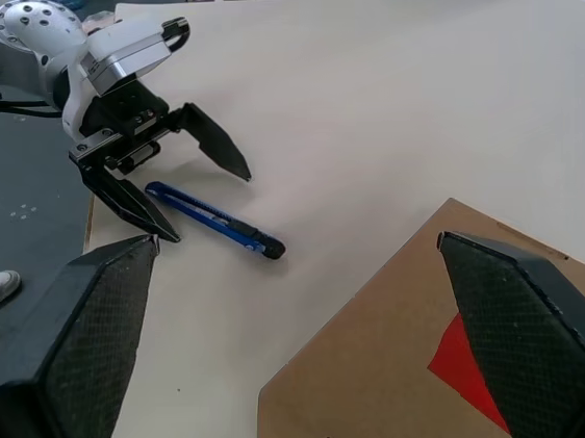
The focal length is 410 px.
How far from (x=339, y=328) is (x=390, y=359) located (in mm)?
24

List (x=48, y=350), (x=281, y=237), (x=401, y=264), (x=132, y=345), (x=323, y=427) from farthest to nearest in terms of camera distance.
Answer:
(x=281, y=237) → (x=401, y=264) → (x=323, y=427) → (x=132, y=345) → (x=48, y=350)

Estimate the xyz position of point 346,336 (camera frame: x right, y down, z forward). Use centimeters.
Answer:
(2.2, 4.8, 16.9)

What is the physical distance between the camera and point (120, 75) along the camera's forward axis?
0.224m

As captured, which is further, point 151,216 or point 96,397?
point 151,216

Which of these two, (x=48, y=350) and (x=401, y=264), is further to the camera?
(x=401, y=264)

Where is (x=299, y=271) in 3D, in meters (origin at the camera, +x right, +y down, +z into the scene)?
(0.004, 0.032, 0.257)

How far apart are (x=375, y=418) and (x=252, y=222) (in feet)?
0.559

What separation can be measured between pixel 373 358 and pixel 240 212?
0.536ft

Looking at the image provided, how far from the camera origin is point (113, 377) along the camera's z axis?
73mm

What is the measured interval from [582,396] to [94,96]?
269 millimetres

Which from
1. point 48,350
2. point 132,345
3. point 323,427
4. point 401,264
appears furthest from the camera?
point 401,264

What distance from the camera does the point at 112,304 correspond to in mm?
74

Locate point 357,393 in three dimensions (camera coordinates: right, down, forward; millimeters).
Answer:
(24, 64, 151)

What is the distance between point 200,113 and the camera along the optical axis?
300 millimetres

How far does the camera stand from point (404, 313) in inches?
6.94

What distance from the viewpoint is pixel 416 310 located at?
178 millimetres

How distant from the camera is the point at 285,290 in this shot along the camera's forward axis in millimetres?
246

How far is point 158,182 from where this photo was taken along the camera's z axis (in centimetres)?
30.6

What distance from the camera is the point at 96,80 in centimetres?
23.2

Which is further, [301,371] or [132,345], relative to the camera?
[301,371]

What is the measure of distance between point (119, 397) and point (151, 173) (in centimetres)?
27.7

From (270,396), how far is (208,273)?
4.69 inches
